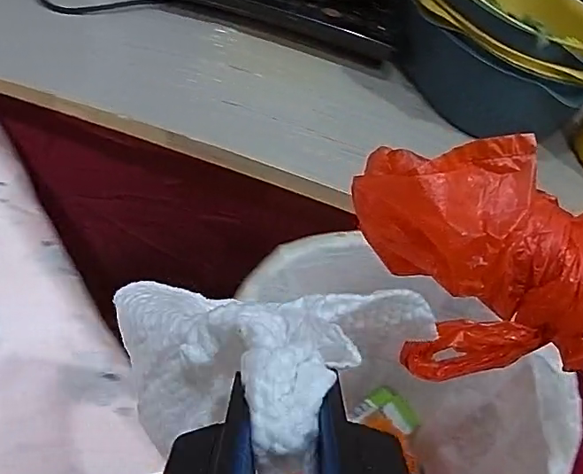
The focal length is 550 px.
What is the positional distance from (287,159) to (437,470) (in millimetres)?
303

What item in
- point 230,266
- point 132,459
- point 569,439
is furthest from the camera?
point 230,266

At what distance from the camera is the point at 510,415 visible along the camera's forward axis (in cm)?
37.6

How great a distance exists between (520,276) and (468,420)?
30.2 cm

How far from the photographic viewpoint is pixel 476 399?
0.416 metres

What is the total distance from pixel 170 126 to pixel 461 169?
1.001 ft

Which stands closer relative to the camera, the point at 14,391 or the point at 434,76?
the point at 14,391

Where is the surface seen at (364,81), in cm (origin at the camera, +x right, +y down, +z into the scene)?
(7.6, -16.1, 54.7)

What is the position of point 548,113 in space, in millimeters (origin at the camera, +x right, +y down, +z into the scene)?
(254, -122, 486)

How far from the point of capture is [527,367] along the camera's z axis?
1.188 feet

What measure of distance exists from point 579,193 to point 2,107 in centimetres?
58.9

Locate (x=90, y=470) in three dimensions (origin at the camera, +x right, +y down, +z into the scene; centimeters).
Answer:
(-10.6, 12.3, 25.4)

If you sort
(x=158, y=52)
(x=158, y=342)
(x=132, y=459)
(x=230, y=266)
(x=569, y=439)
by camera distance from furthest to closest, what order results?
1. (x=230, y=266)
2. (x=158, y=52)
3. (x=569, y=439)
4. (x=132, y=459)
5. (x=158, y=342)

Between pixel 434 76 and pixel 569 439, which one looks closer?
pixel 569 439

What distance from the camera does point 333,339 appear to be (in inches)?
5.15

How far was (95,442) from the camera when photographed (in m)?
0.266

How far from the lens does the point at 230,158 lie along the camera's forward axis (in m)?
0.419

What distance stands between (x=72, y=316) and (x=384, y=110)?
13.70 inches

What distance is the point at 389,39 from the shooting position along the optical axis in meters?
0.539

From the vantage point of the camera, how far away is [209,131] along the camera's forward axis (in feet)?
1.406

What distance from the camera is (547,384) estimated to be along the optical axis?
344 mm

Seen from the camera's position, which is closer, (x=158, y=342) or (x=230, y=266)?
(x=158, y=342)

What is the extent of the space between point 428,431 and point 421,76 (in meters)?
0.351
